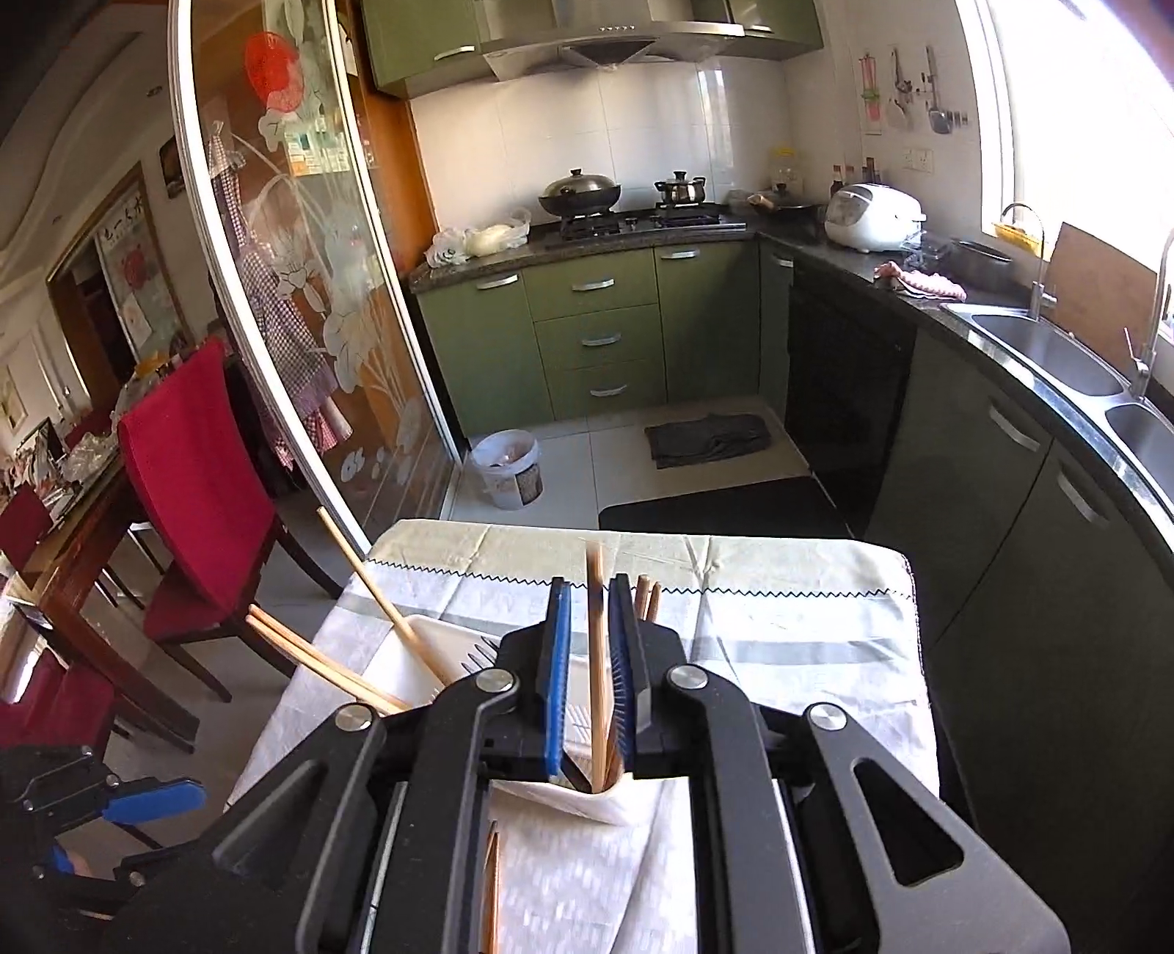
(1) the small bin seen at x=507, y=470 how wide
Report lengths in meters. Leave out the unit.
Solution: 0.238
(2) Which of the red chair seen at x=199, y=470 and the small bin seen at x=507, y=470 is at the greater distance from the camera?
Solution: small bin
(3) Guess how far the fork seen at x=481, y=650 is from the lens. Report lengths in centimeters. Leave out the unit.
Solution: 21.6
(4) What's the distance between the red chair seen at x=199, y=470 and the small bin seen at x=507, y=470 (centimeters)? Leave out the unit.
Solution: 98.2
